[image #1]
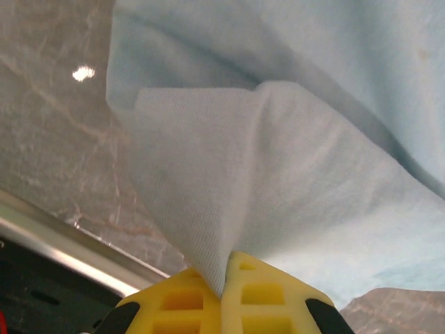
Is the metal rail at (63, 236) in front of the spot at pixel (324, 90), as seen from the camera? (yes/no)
No.
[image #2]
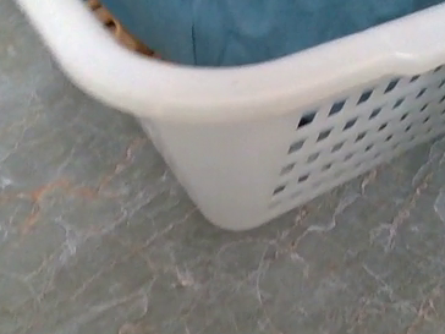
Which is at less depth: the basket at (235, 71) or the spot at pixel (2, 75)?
The basket at (235, 71).
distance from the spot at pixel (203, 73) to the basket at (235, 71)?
~0.6cm.
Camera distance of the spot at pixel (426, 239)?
~19.1cm.
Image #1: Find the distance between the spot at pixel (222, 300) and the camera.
~6.3cm.
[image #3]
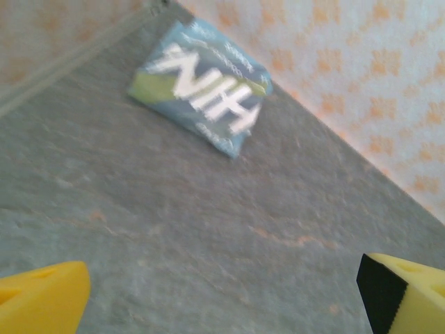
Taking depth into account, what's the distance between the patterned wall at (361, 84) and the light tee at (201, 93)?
~32.0cm.
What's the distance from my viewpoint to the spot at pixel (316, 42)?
~50.8cm.
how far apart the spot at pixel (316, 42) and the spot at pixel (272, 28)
~8.9cm.
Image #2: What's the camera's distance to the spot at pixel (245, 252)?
~19.3cm.
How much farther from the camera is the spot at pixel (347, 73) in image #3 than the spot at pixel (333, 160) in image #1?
40.0cm.
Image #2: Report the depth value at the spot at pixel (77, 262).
~19.6cm.
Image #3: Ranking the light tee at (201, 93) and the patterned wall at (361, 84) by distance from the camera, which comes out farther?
The patterned wall.
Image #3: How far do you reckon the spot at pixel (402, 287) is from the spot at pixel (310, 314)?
~39.2cm.
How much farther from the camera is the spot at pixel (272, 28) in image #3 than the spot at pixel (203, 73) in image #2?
43.1cm.
